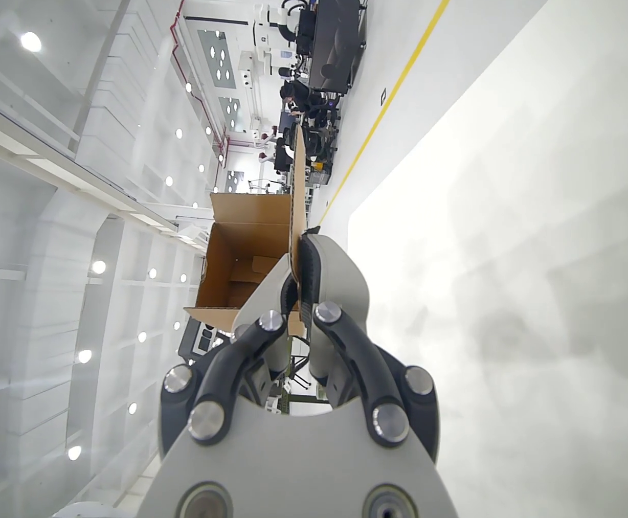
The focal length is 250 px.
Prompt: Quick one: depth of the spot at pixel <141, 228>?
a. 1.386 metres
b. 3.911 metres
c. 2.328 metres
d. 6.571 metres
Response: b.

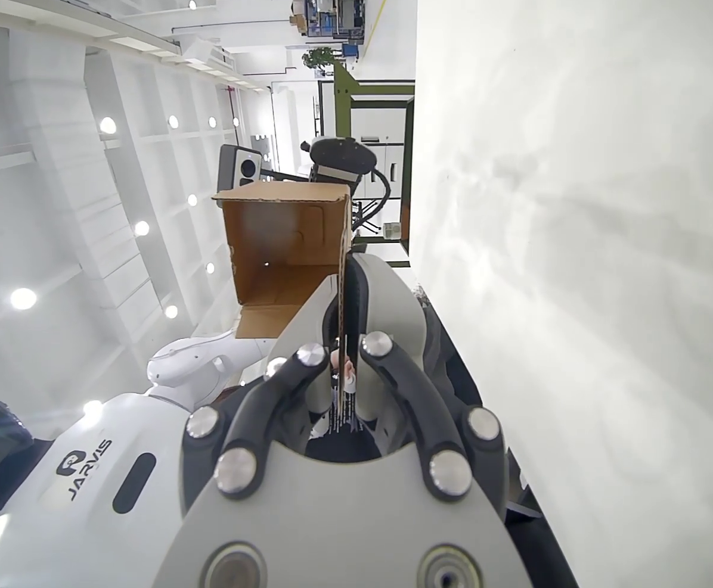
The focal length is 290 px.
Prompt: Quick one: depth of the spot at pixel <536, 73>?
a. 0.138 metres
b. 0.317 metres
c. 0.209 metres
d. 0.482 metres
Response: c.

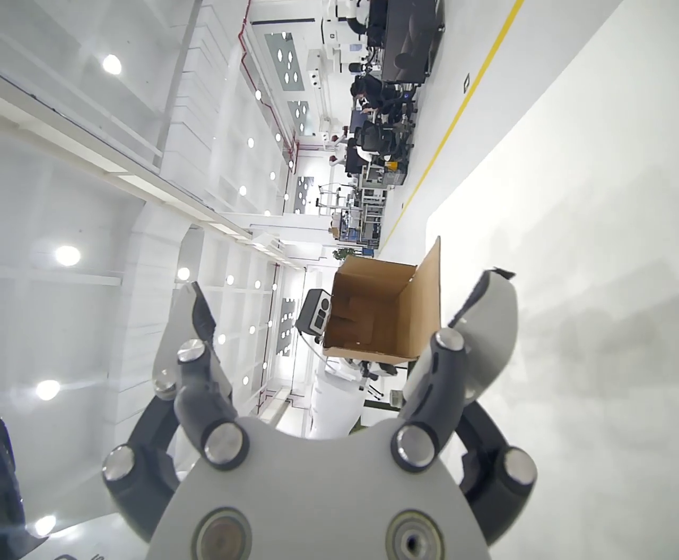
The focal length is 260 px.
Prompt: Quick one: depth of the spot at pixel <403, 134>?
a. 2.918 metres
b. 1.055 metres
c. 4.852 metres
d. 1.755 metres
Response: a.

